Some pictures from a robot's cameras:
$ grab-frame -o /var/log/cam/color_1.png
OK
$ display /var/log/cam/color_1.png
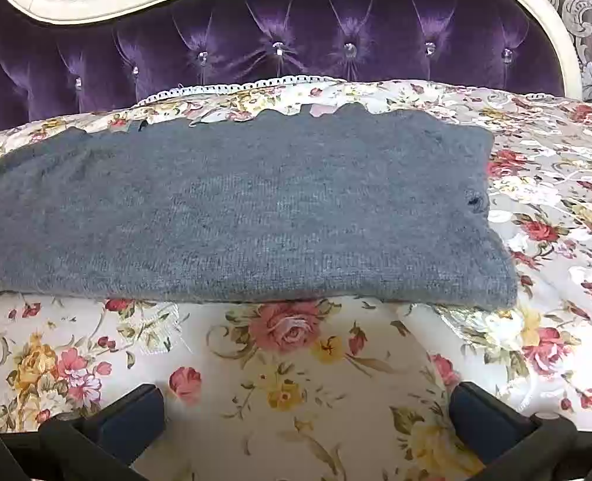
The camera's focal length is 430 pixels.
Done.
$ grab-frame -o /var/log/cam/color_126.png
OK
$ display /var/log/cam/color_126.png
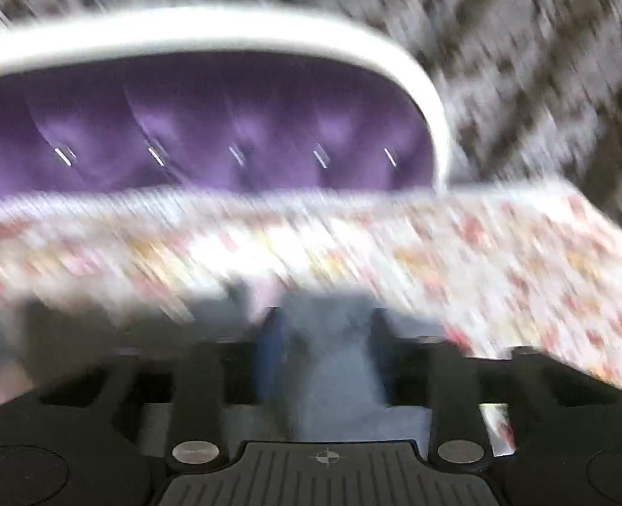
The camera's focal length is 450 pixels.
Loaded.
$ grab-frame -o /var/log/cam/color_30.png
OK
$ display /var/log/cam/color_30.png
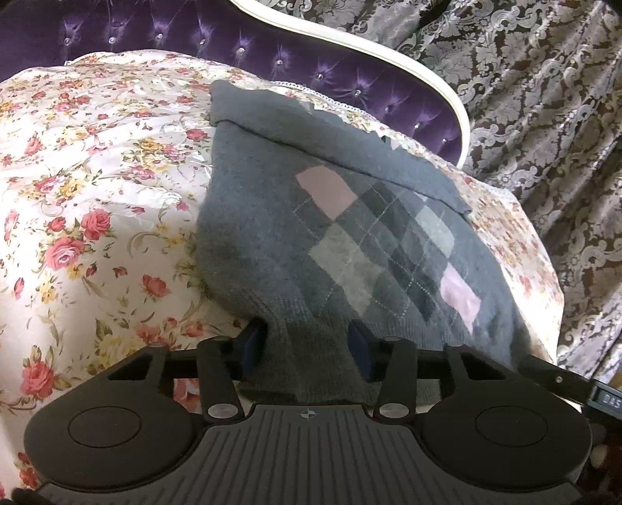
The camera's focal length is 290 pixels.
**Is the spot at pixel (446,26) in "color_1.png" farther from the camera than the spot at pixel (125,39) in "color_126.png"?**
yes

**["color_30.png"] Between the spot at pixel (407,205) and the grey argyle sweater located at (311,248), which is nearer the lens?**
grey argyle sweater located at (311,248)

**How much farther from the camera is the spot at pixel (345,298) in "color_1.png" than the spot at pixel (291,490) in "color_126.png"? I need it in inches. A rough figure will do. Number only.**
4

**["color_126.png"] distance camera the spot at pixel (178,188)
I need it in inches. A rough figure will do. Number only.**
17

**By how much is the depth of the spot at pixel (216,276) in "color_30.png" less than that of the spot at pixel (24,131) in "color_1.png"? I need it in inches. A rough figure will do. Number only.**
11

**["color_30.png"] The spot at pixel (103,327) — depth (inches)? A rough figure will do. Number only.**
4

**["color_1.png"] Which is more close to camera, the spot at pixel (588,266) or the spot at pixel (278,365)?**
spot at pixel (278,365)

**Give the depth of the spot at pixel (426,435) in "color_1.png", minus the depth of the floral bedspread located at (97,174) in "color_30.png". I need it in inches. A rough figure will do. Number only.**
-2

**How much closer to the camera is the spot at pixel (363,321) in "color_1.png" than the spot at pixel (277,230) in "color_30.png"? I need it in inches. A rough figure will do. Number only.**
2

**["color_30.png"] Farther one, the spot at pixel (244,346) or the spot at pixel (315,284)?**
spot at pixel (315,284)

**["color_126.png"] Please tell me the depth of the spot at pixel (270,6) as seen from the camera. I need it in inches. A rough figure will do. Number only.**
17

